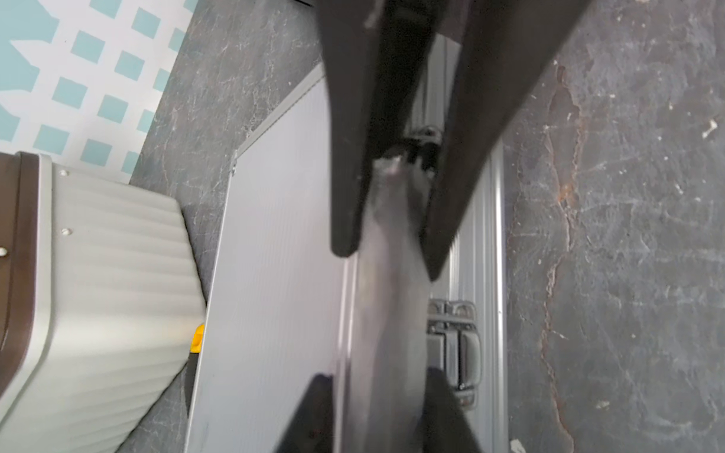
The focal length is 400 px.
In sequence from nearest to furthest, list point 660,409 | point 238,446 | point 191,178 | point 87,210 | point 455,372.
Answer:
point 455,372
point 660,409
point 238,446
point 87,210
point 191,178

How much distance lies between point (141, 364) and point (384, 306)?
303 millimetres

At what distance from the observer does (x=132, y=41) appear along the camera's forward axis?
53.1 centimetres

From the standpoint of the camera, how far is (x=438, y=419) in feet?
0.26

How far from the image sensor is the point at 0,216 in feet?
0.95

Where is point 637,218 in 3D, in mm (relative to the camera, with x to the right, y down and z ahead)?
(127, -4, 180)

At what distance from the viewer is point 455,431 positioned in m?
0.08

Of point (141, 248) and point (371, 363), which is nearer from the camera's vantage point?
point (371, 363)

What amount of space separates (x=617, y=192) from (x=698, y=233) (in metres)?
0.03

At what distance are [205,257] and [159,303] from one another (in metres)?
0.07

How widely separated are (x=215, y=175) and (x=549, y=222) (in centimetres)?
33.3

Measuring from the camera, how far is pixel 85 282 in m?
0.30

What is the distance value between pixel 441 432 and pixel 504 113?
54 millimetres

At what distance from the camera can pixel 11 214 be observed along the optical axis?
29.6 centimetres

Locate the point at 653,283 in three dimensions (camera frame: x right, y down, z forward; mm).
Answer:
(128, 22, 174)

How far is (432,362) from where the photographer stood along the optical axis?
0.12 m

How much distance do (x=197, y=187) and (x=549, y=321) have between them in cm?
36.8

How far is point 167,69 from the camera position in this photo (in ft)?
1.88

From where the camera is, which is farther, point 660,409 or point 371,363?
point 660,409

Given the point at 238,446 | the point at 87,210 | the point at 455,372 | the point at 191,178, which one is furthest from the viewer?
the point at 191,178

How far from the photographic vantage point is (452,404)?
0.08m

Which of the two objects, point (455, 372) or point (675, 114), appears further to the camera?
point (675, 114)

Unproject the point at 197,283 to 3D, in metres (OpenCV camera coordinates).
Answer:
(-0.151, 0.046, 0.379)
